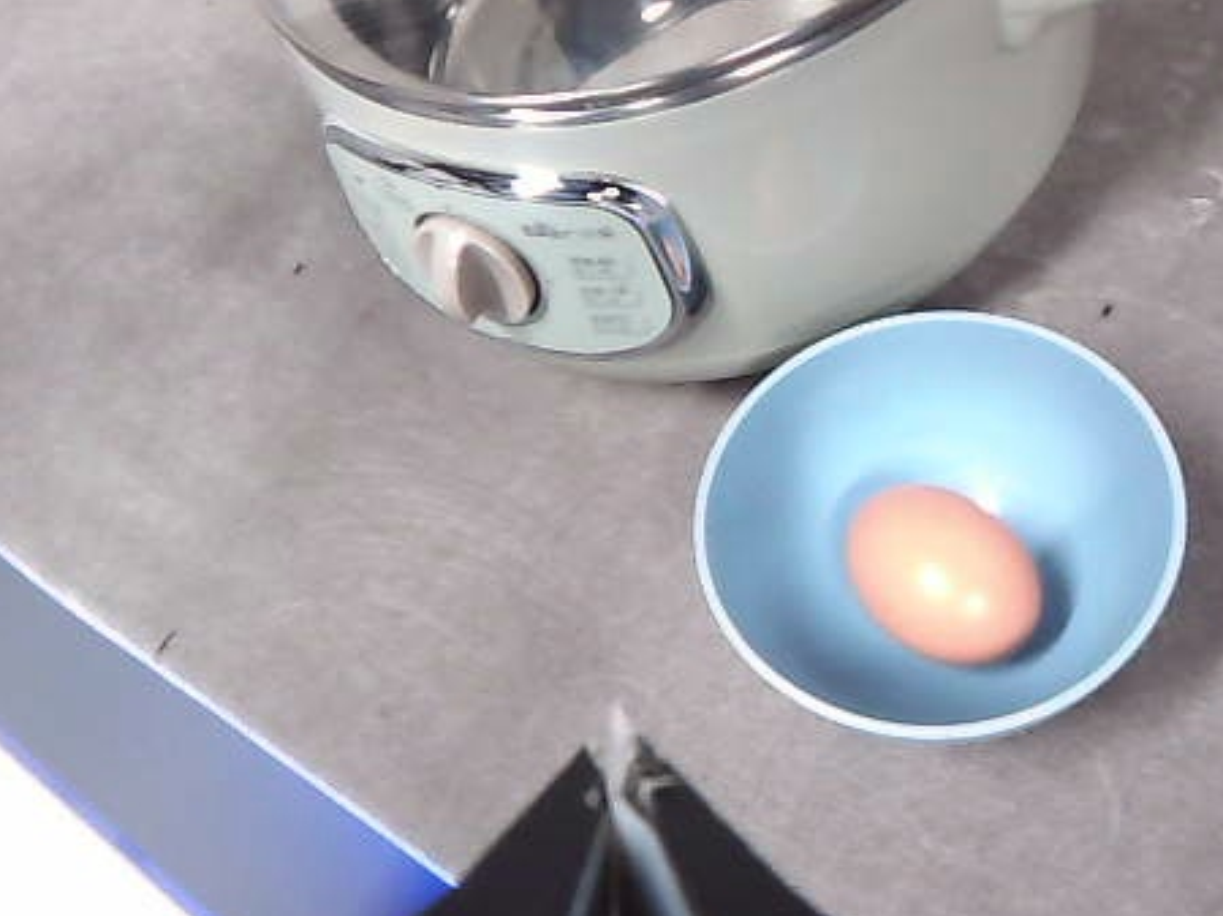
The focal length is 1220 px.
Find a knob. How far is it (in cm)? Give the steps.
Location: (479, 281)
Endpoints: (414, 245), (533, 304)
Span in pixels = √((533 - 414)² + (304 - 245)²) = 133 px
Actual span ≈ 3.9 cm
Distance = focal length · actual span / span in pixels = 1220 · 3.9 / 133 = 35.8 cm
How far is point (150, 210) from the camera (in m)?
0.526
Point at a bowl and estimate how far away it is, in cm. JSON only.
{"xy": [987, 406], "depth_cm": 35.1}
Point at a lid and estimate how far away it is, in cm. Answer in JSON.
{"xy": [463, 4], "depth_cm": 43.2}
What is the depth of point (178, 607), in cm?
43.0
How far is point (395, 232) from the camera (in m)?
0.364
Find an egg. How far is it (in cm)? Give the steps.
Location: (944, 574)
Endpoints: (853, 516), (1028, 632)
Span in pixels = √((1028 - 853)² + (632 - 516)²) = 210 px
Actual span ≈ 5.6 cm
Distance = focal length · actual span / span in pixels = 1220 · 5.6 / 210 = 32.5 cm
